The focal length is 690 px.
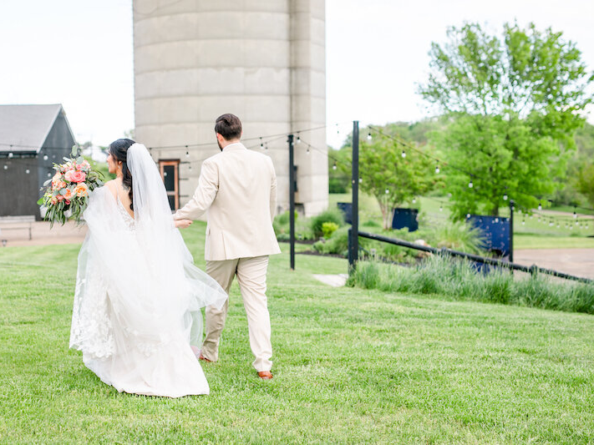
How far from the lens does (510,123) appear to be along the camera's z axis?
34.2 metres

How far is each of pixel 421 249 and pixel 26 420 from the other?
8.67 m

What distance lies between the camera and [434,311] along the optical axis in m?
9.22

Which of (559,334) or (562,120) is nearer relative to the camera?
(559,334)

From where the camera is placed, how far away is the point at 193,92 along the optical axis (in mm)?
33038

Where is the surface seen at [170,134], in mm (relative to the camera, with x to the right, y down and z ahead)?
(-6150, -4316, 33672)

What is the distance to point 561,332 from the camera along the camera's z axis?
803cm

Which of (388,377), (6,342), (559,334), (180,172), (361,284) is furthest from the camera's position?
(180,172)

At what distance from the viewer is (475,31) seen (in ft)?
118

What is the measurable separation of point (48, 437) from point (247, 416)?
125 cm

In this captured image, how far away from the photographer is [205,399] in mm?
4922

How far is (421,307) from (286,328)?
2.71 meters

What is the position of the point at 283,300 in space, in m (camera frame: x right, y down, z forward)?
(-0.19, 1.12, 9.86)

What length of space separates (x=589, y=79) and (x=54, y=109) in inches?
1090

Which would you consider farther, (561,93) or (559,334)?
(561,93)

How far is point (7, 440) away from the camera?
162 inches

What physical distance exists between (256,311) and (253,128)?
28.1 m

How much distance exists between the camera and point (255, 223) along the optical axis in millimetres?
5639

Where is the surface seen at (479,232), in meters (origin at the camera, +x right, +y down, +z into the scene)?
(6.18, 0.34, 23.64)

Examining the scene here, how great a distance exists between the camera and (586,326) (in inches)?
342

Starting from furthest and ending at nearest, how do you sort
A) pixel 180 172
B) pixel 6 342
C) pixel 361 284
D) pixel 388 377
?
1. pixel 180 172
2. pixel 361 284
3. pixel 6 342
4. pixel 388 377

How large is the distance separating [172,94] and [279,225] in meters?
9.41
